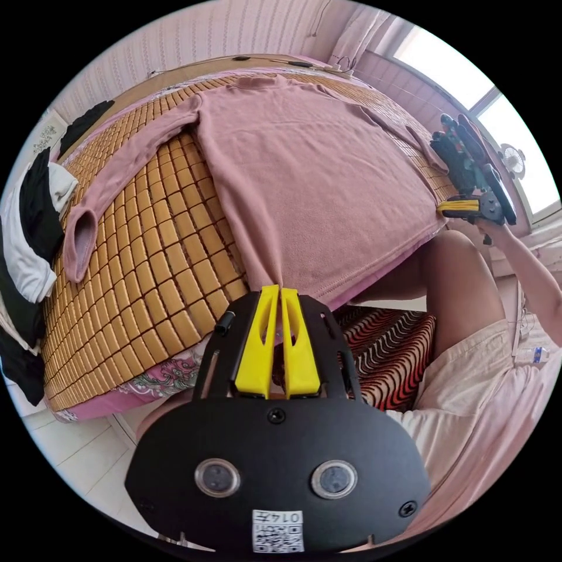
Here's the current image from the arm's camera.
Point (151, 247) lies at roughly 15.9 centimeters from the camera.
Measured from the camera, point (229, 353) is 7.2 centimeters away.
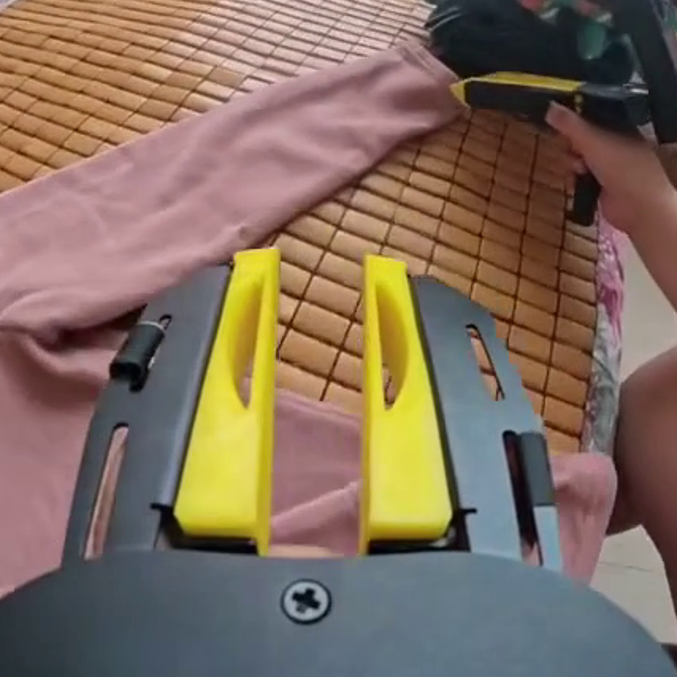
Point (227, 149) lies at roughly 33.6 centimeters from the camera.
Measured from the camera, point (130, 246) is 29.7 centimeters away.
